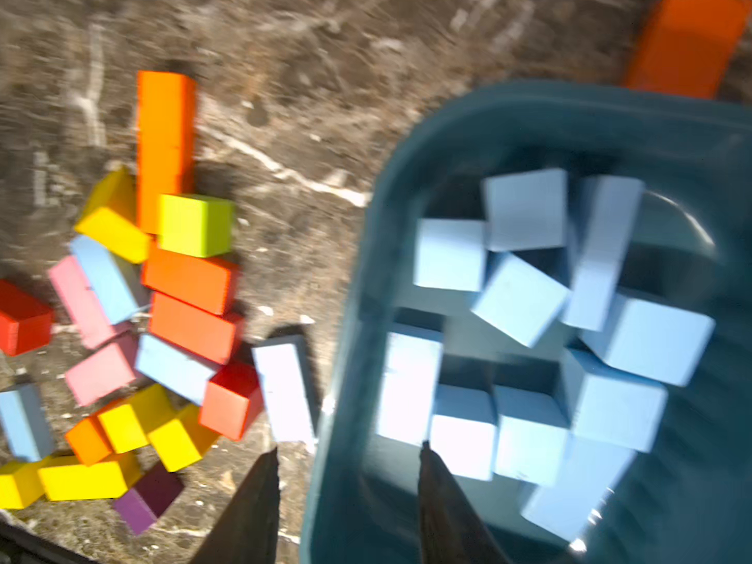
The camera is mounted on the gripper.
Q1. Which side of the photo is the glittery purple bar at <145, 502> not on, left or right?
[1] left [2] right
A1. [2]

Q2. If x increases rightward in the image, is the image x of the orange block at <694, 30> minus the image x of the glittery purple bar positive or negative?
[1] negative [2] positive
A2. [2]

Q3. Asked to hand over the left-hand one of the two as seen in the picture, which would you give, the blue block at <17, 402> or the orange block at <694, 30>?
[1] the blue block [2] the orange block
A3. [1]

Q4. Suppose both were swapped for identical balls at the same spots. Which ball would appear tinier, the orange block at <694, 30> or the blue block at <17, 402>?
[1] the blue block [2] the orange block
A4. [1]

Q5. Which side edge of the image is the blue block at <17, 402> close to, right or left?
[1] right [2] left
A5. [2]

